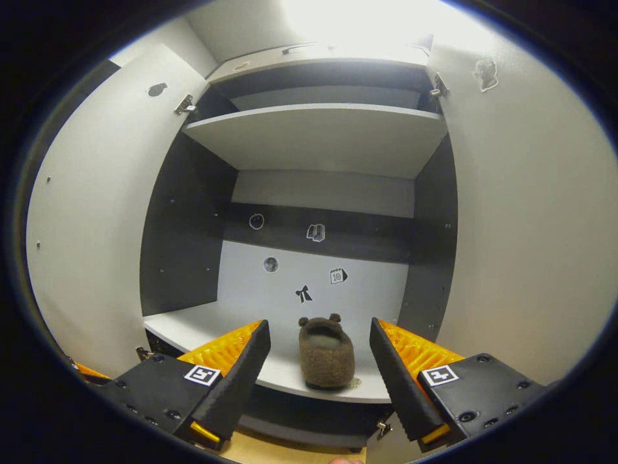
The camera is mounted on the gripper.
1. What's farther from the viewpoint: pixel (374, 238) or pixel (160, 152)?
Pixel (374, 238)
2. Let me know whether pixel (349, 114) is farther from the camera than 57 centimetres. Write 1 for yes and 0 for no.
0
3. From the camera, how far is pixel (296, 226)?
50.9 centimetres
4. Which has the larger distance to the camera, pixel (251, 299) or pixel (378, 328)?
Pixel (251, 299)
